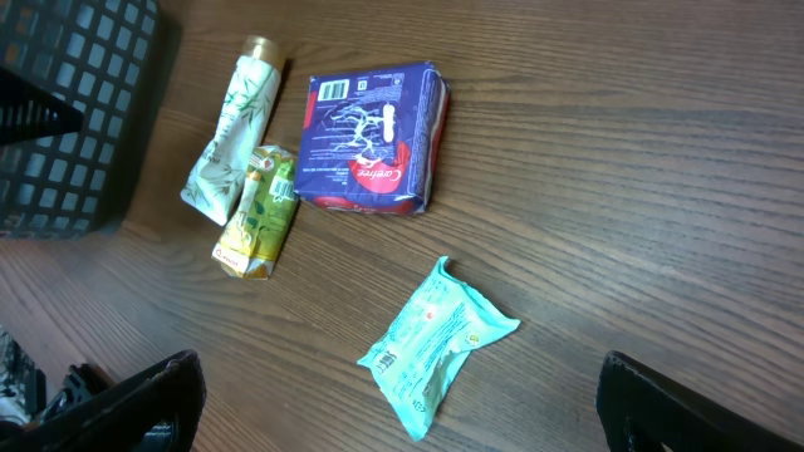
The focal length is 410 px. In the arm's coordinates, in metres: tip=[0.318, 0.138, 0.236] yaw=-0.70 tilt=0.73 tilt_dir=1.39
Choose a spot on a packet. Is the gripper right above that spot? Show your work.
Packet: pixel (450, 322)
Going straight down, the gripper lands at: (529, 324)
Gap right in the image: about -0.054 m
Gap up in the image: about 0.003 m
Image right, in the arm's axes = (cos(yaw), sin(yaw)) = (cos(-0.70), sin(-0.70)) = (0.765, -0.644)
Image up, in the arm's axes = (-sin(yaw), cos(yaw)) = (0.644, 0.765)
Move = gap right * image right + gap up * image up = -0.054 * (0.765, -0.644) + 0.003 * (0.644, 0.765) = (-0.039, 0.037) m
New position = tip + move = (0.318, 0.138) + (-0.039, 0.037) = (0.279, 0.175) m
Length of the move = sqrt((-0.039)^2 + 0.037^2) = 0.054 m
Lined up (within 0.02 m)? 0.054 >= 0.02, so no
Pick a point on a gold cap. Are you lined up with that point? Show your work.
Gold cap: pixel (260, 49)
Going straight down, the gripper lands at: (529, 324)
Gap right in the image: about -0.260 m
Gap up in the image: about 0.287 m
Image right, in the arm's axes = (cos(yaw), sin(yaw)) = (cos(-0.70), sin(-0.70)) = (0.765, -0.644)
Image up, in the arm's axes = (-sin(yaw), cos(yaw)) = (0.644, 0.765)
Move = gap right * image right + gap up * image up = -0.260 * (0.765, -0.644) + 0.287 * (0.644, 0.765) = (-0.014, 0.387) m
New position = tip + move = (0.318, 0.138) + (-0.014, 0.387) = (0.304, 0.525) m
Length of the move = sqrt((-0.014)^2 + 0.387^2) = 0.387 m
Lined up (within 0.02 m)? 0.387 >= 0.02, so no
